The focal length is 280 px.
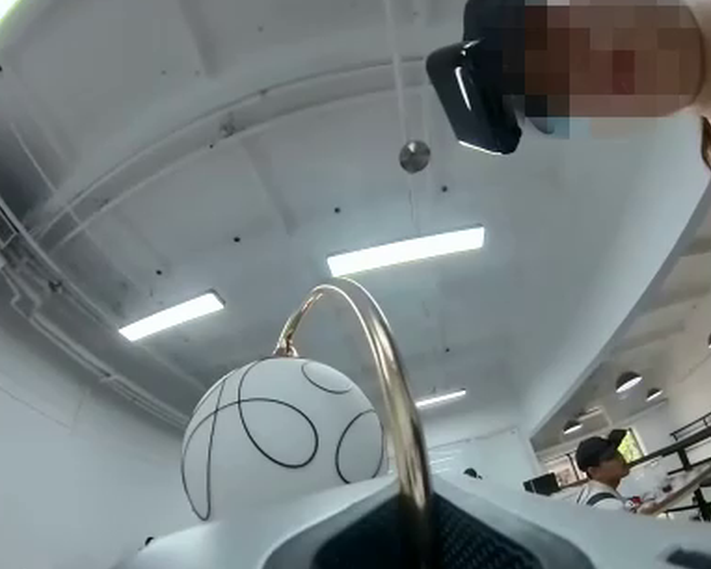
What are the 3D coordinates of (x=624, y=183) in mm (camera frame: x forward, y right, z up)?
(1800, 2278, 1056)

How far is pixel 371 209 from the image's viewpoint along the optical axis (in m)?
2.799

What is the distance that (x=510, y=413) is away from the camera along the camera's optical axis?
4.534 metres

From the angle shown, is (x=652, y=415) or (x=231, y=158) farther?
(x=652, y=415)

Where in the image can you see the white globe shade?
[280,436]

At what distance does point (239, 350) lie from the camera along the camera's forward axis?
417.8 cm

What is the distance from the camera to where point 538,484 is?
243.7 centimetres

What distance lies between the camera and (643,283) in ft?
5.245

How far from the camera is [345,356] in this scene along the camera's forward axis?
458.9cm

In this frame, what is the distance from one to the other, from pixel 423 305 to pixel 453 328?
809mm

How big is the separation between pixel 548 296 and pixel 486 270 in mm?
1100

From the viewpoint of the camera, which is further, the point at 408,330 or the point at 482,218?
the point at 408,330

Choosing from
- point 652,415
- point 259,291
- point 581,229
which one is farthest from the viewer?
point 652,415

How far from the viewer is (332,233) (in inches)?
116.84

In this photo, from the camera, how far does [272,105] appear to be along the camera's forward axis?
2020 millimetres

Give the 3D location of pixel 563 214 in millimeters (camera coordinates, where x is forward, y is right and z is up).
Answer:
(2799, 2384, 949)

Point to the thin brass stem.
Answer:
(410, 495)

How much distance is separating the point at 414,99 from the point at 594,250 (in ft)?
7.540

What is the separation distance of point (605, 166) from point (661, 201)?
0.805 metres
